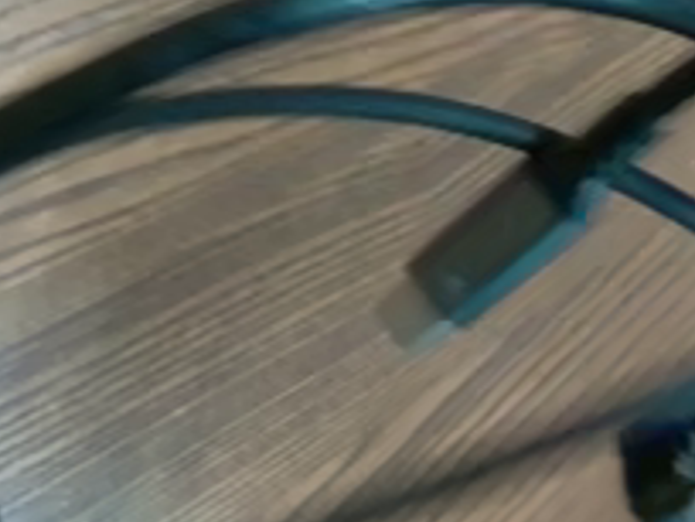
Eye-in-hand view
[INFO] the surface at (x=379, y=63) camera range: 0.393 meters.
[INFO] camera-to-surface at (x=495, y=390) distance: 0.447 meters.
[INFO] the surface at (x=120, y=489) camera distance: 0.339 meters.
[INFO] the surface at (x=223, y=83) z distance from camera: 0.352 meters.
